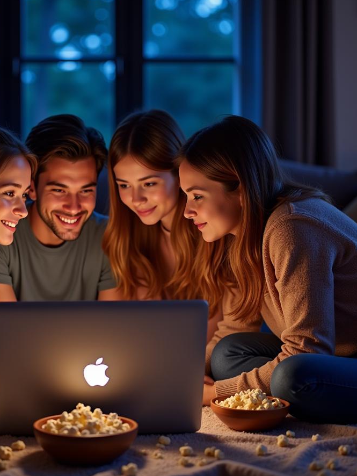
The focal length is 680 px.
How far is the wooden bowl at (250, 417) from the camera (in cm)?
166.4
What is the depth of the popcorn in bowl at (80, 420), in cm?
141.6
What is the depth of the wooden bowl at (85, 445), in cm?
137.8
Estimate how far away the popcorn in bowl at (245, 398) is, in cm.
169.4
